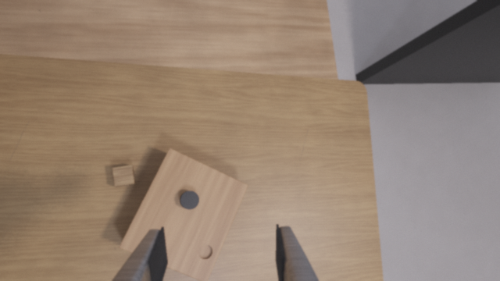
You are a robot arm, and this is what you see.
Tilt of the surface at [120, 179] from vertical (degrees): 90
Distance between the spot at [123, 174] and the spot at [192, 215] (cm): 8.1
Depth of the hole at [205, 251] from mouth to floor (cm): 0.4
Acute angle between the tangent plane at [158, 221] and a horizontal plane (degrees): 0
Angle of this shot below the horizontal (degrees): 72
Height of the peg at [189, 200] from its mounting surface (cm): 1.1
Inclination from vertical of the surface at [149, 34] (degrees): 90
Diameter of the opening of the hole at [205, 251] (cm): 1.4
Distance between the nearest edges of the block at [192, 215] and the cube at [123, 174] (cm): 1.5
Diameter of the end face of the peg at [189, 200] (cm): 1.7
